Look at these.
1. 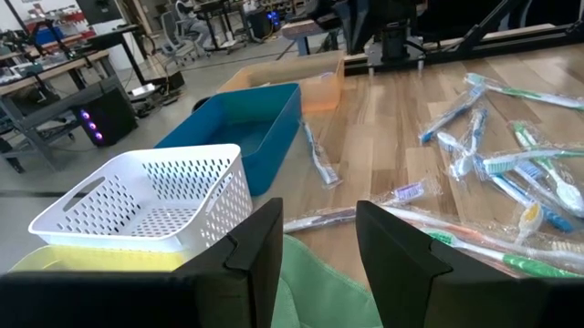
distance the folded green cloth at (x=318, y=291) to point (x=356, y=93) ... 18.4 in
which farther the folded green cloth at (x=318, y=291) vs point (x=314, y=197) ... point (x=314, y=197)
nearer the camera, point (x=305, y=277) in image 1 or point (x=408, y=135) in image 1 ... point (x=305, y=277) in image 1
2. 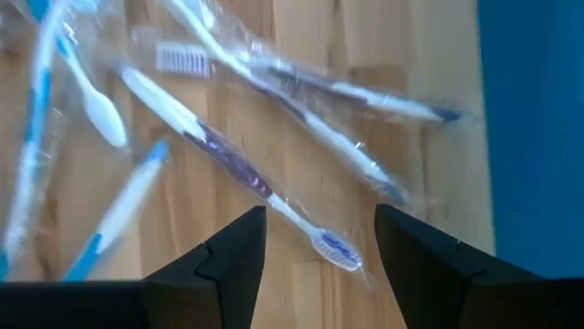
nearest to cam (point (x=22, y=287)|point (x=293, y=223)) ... point (x=22, y=287)
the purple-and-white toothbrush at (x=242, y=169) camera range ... 6.9 in
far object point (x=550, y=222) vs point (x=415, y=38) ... point (x=415, y=38)
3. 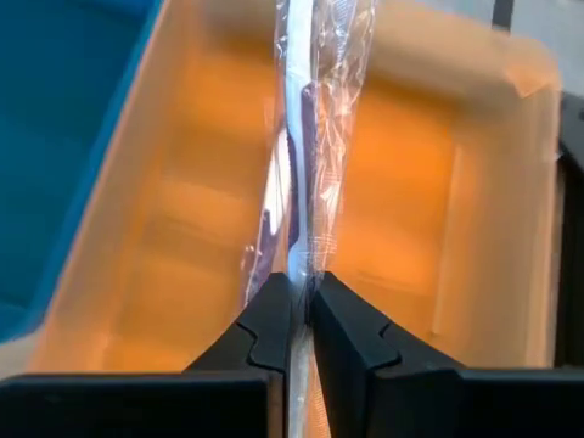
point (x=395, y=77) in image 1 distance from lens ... 25.6 in
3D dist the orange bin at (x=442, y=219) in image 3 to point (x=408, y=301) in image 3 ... 2.2 in
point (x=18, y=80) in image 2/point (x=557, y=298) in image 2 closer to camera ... point (x=557, y=298) in image 2
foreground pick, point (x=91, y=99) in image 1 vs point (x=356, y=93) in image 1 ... point (x=356, y=93) in image 1
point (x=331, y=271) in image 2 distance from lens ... 7.0 in
